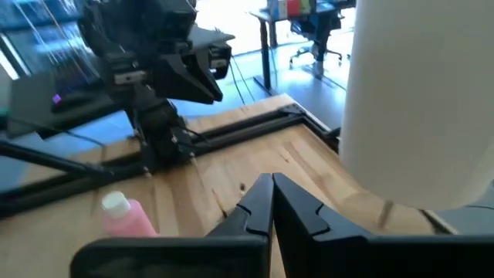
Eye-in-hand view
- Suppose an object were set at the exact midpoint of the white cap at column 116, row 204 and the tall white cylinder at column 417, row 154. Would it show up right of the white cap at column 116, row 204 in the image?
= yes
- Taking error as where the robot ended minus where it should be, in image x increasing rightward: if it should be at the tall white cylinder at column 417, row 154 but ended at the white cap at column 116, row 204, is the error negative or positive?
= negative
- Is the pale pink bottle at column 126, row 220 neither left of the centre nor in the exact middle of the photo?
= no
